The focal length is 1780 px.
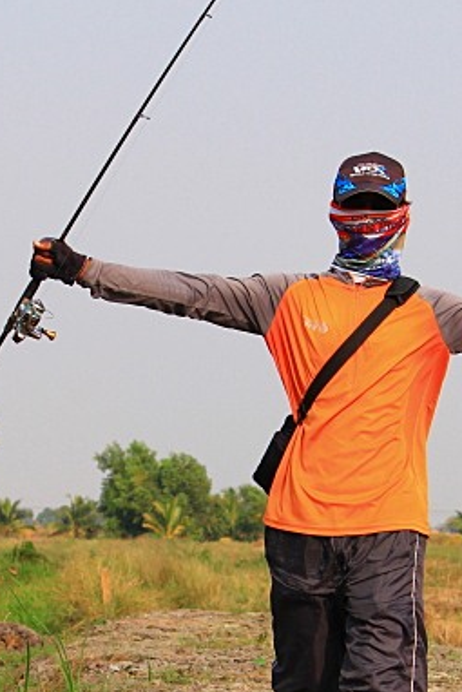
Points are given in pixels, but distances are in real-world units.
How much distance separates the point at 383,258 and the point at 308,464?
0.71 meters

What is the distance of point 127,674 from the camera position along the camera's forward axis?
1233cm

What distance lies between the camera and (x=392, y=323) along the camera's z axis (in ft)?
18.1

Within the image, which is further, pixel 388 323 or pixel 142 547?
pixel 142 547

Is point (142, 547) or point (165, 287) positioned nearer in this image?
point (165, 287)

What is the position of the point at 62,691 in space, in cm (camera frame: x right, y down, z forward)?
(-93, 190, 972)

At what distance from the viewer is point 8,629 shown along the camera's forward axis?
21509mm

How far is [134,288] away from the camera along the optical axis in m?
5.66

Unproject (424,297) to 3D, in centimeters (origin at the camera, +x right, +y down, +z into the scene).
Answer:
(60, -15, 561)

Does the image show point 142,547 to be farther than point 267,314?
Yes

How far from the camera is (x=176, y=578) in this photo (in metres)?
24.8

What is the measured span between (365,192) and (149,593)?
18.1 metres

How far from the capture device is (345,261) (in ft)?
18.7

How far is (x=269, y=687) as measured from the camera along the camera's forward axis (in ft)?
39.2

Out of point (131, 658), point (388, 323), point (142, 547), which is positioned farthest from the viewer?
point (142, 547)

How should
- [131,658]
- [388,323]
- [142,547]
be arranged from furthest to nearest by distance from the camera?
[142,547], [131,658], [388,323]

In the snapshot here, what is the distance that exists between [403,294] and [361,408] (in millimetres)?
382

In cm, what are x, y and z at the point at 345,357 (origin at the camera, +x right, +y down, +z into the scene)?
(35, 4, 545)

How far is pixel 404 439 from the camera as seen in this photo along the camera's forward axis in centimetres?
548

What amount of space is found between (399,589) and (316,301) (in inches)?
36.6

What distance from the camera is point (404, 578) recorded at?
538 cm

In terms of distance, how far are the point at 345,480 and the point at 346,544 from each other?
0.19m

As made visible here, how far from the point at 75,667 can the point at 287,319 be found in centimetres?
725
